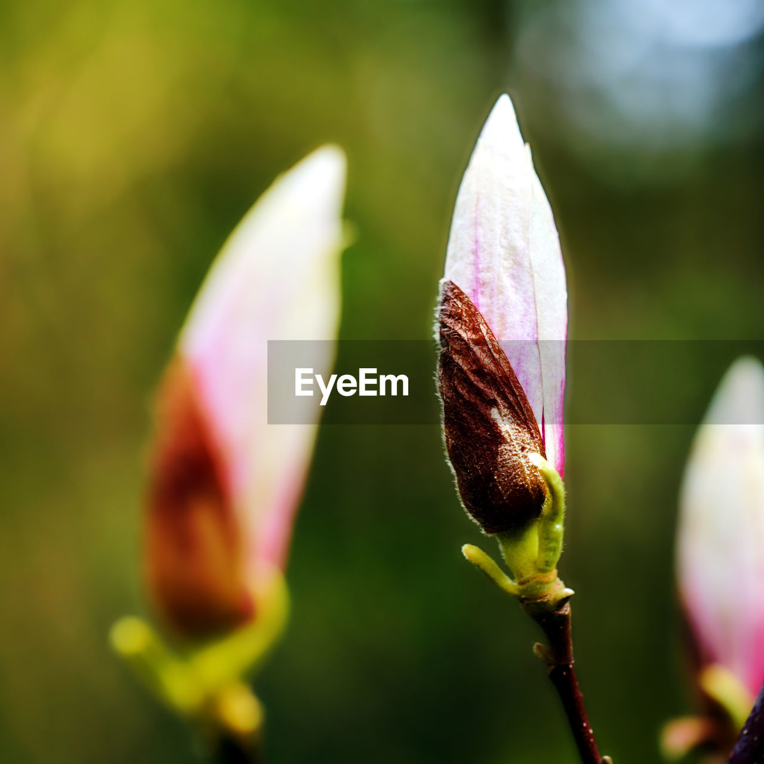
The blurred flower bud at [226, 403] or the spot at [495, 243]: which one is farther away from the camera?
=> The blurred flower bud at [226, 403].
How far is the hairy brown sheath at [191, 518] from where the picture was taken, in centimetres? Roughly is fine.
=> 13 centimetres.
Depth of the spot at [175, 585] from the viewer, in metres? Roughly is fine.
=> 0.13 metres.
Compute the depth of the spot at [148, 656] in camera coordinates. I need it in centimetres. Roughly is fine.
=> 13 centimetres.
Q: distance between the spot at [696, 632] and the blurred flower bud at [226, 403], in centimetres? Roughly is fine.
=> 6 centimetres.
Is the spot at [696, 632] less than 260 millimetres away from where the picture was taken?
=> Yep.
